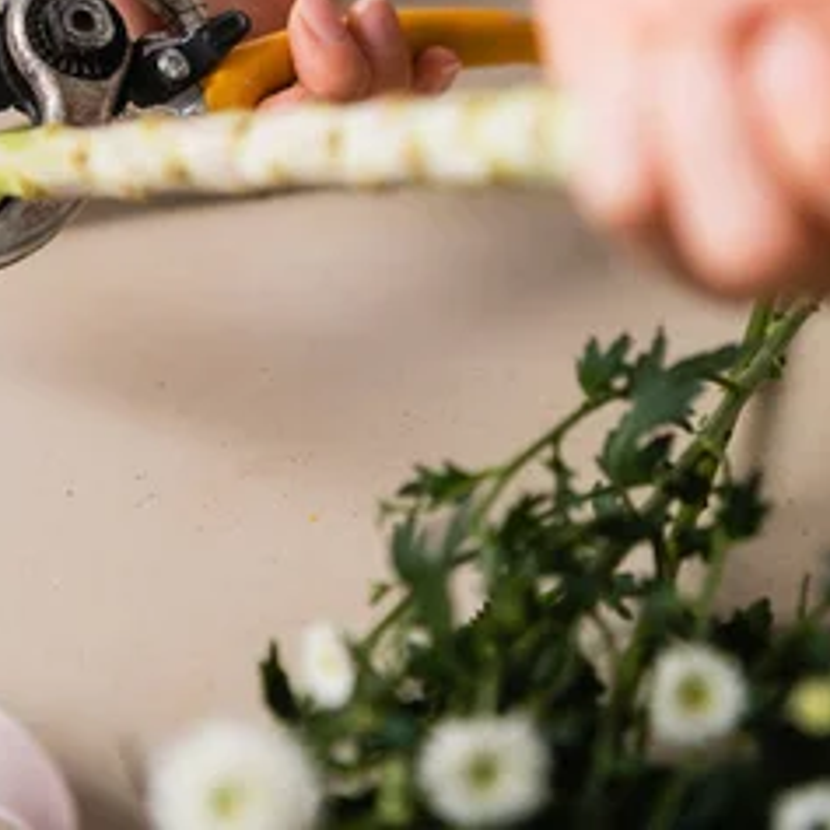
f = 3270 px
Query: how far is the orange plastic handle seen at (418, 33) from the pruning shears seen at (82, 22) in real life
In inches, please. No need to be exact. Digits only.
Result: 3
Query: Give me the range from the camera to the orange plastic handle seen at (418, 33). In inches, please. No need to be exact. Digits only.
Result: 31
